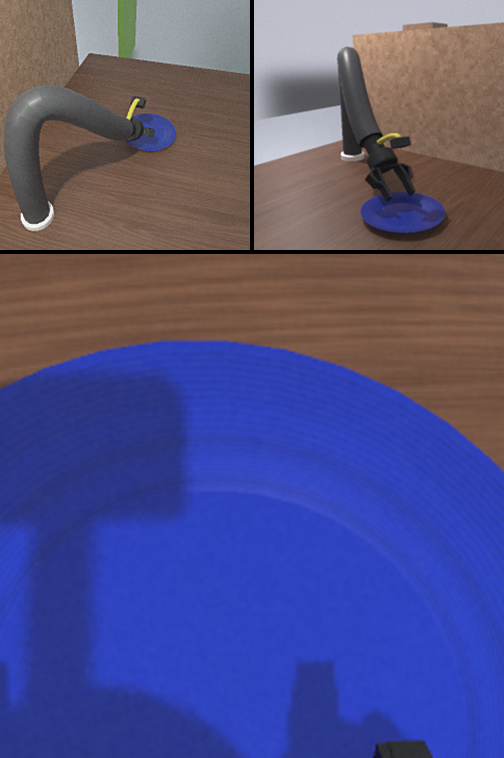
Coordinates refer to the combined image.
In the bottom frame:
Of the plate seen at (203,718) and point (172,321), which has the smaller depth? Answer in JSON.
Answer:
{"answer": "plate seen at (203,718)"}
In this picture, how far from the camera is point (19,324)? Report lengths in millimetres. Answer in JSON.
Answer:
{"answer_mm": 202}
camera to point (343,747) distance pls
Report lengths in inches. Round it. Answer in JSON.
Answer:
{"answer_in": 6}
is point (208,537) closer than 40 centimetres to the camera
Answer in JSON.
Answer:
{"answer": true}
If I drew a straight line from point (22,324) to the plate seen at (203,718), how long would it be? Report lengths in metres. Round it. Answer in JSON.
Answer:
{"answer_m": 0.14}
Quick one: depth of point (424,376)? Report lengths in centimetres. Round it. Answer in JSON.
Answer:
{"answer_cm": 23}
